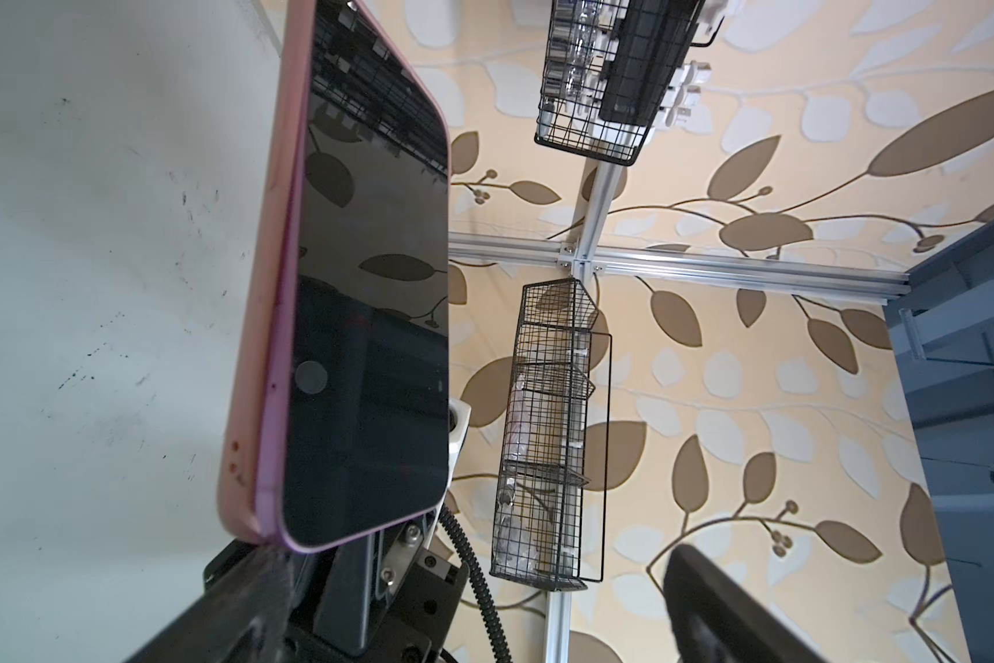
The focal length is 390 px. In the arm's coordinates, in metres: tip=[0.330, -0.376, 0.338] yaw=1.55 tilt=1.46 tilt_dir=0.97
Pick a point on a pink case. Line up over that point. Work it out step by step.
Pink case: at (273, 425)
Where the gripper would land: (348, 545)
Offset right in the picture ≈ 0.018 m (measured parallel to the ground, though from here the point appears left of the landing spot)
Offset up in the picture ≈ 0.026 m
Picture right, in the arm's axes = (cos(yaw), sin(yaw)) = (cos(1.55), sin(1.55)) = (0.021, 1.000)
Picture up, in the arm's axes = (-sin(yaw), cos(yaw)) = (-1.000, 0.021)
Move = offset right × picture right + offset up × picture up = 0.018 × (0.021, 1.000) + 0.026 × (-1.000, 0.021) = (-0.026, 0.019) m
Target = tip + move = (0.330, -0.376) + (-0.026, 0.019) = (0.304, -0.357) m
Length of the move = √((-0.026)² + 0.019²) = 0.032 m
Lined up before the move (within 0.02 m)? 0.032 ≥ 0.02, so no
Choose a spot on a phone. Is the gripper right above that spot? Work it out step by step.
Phone: at (335, 466)
Where the gripper would land: (348, 545)
Offset right in the picture ≈ 0.015 m (measured parallel to the ground, though from here the point appears left of the landing spot)
Offset up in the picture ≈ 0.011 m
Picture right, in the arm's axes = (cos(yaw), sin(yaw)) = (cos(1.55), sin(1.55)) = (0.021, 1.000)
Picture up, in the arm's axes = (-sin(yaw), cos(yaw)) = (-1.000, 0.021)
Move = offset right × picture right + offset up × picture up = 0.015 × (0.021, 1.000) + 0.011 × (-1.000, 0.021) = (-0.011, 0.015) m
Target = tip + move = (0.330, -0.376) + (-0.011, 0.015) = (0.319, -0.361) m
Length of the move = √((-0.011)² + 0.015²) = 0.019 m
Lined up (within 0.02 m)? 0.019 < 0.02, so yes
